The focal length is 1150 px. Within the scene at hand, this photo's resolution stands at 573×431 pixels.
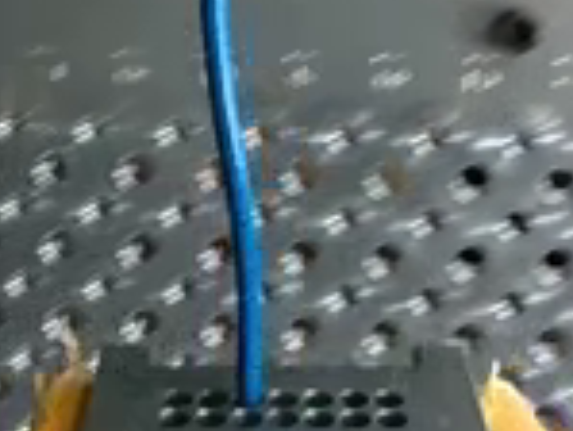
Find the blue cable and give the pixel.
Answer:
(224, 86)

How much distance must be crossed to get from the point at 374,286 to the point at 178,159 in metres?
0.056

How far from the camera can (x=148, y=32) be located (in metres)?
0.267

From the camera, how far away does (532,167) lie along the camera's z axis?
10.56 inches

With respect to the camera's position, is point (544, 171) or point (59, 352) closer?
point (544, 171)

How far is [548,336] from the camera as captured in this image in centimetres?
28.2

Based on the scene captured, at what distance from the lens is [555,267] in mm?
277

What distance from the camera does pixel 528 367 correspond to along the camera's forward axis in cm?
28.1

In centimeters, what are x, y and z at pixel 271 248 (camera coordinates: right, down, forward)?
(-0.4, 0.8, 27.8)

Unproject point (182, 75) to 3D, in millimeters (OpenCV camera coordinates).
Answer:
(-24, -33, 269)

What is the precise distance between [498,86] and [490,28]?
0.013 m

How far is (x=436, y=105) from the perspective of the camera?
0.873ft

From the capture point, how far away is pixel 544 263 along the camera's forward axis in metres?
0.277

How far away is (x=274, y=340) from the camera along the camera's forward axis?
11.24 inches

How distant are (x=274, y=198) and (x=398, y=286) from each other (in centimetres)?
3.7

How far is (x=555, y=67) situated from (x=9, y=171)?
5.13 inches
